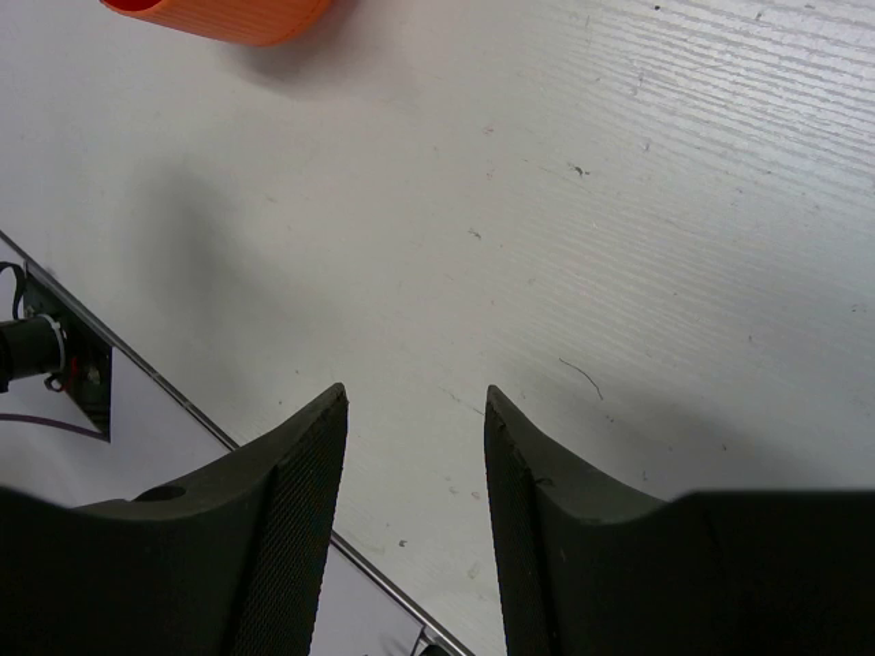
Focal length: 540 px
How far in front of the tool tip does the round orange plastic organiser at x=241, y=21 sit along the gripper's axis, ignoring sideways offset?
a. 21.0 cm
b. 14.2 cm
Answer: a
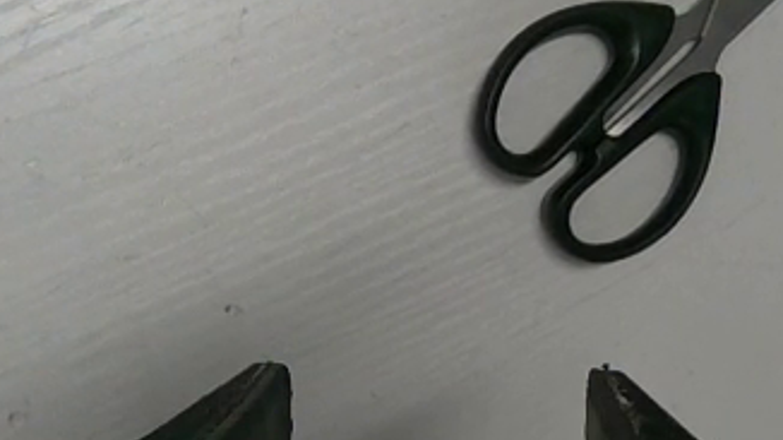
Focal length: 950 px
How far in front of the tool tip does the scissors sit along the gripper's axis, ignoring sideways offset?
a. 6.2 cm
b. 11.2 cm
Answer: b
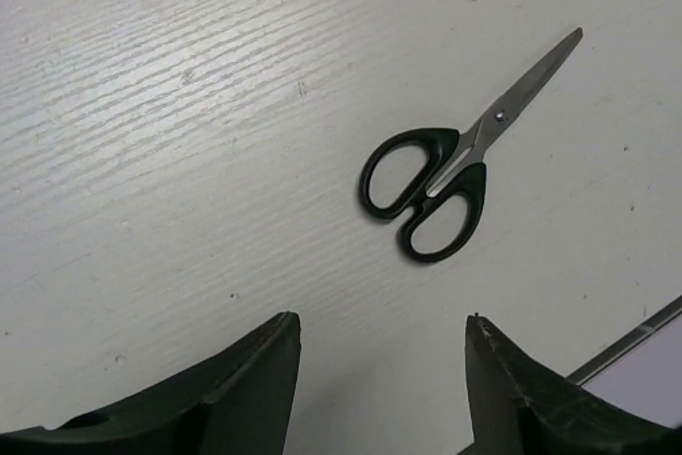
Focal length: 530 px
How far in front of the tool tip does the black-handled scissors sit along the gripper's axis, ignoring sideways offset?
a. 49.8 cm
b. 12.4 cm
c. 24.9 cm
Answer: b
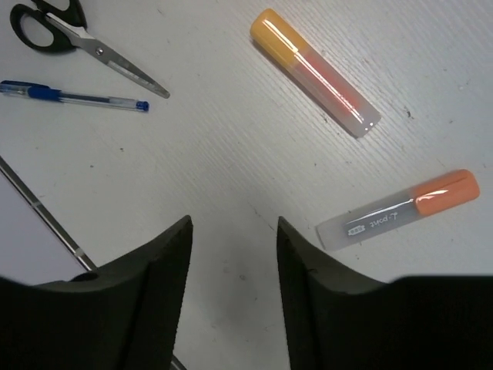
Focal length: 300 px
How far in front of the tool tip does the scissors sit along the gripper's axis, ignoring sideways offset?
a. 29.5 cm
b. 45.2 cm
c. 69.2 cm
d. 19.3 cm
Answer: d
